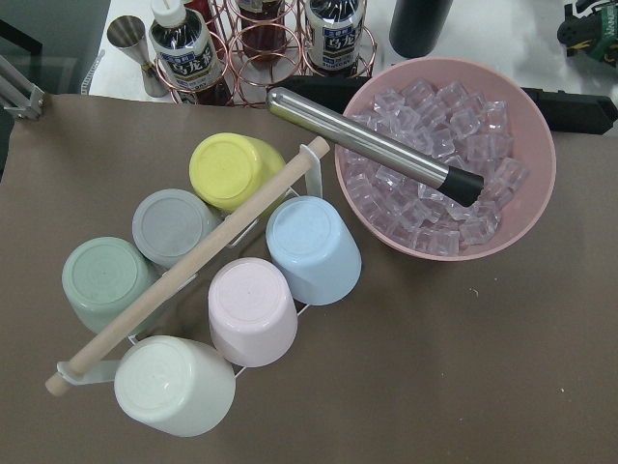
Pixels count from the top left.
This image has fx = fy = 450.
Q: Which has the larger distance to the camera, the spot at pixel (200, 259) or the spot at pixel (41, 407)?
A: The spot at pixel (41, 407)
Q: Now find how far the cup rack at (183, 272) is from the spot at pixel (369, 219). Give it in inches.
A: 8.2 in
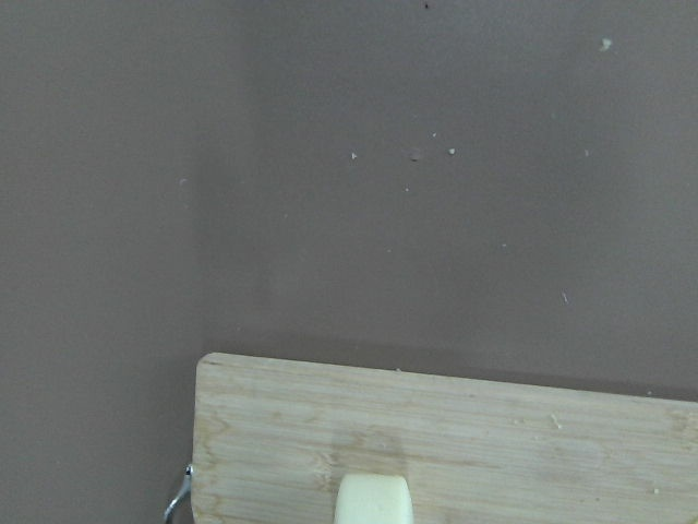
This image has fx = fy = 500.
Q: Now find how far the bun at (375, 500) is from the spot at pixel (610, 444). Give it in inches.
A: 4.6 in
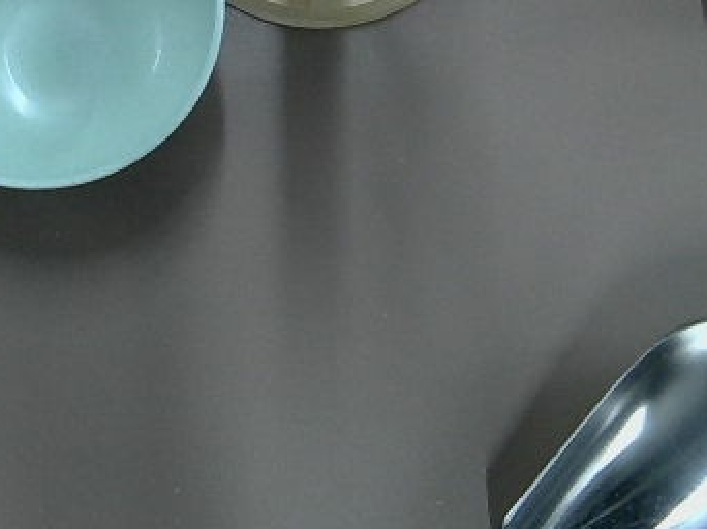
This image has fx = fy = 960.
Q: Now find how far the pale green bowl at (42, 7) is from the spot at pixel (377, 434). Give it in inches.
A: 8.8 in
